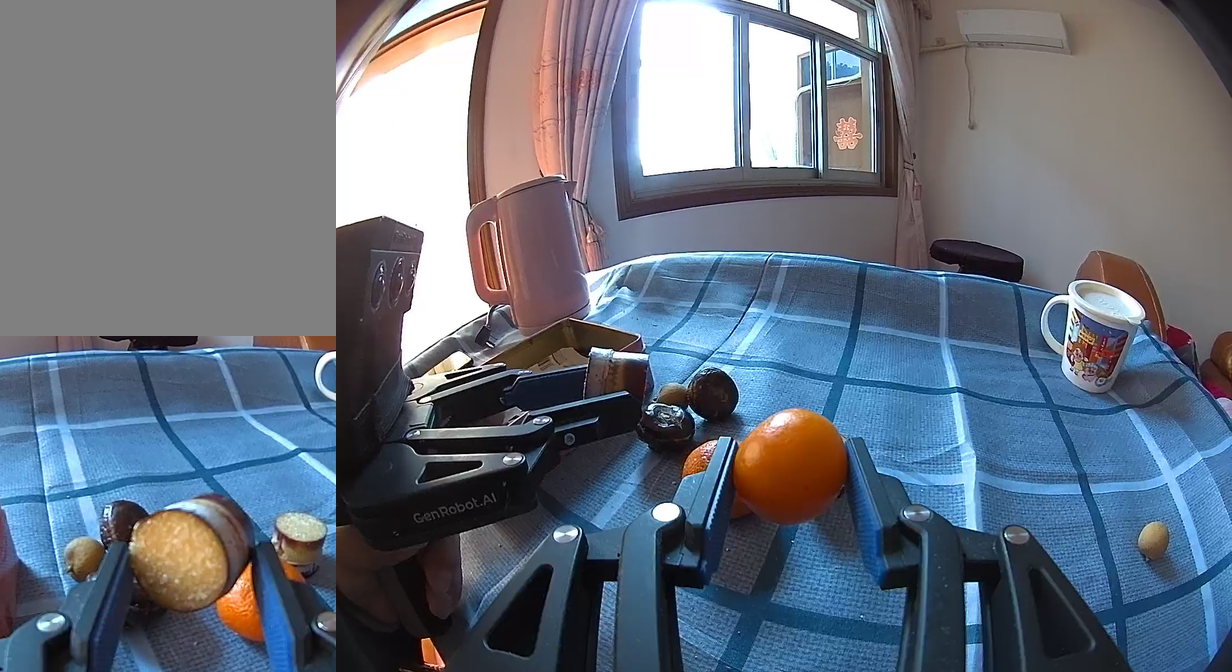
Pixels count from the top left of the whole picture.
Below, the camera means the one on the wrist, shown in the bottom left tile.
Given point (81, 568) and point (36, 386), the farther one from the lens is point (36, 386).
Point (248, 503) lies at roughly 11.2 inches from the camera.
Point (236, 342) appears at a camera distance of 92.9 inches.
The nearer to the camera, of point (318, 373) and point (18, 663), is point (18, 663).
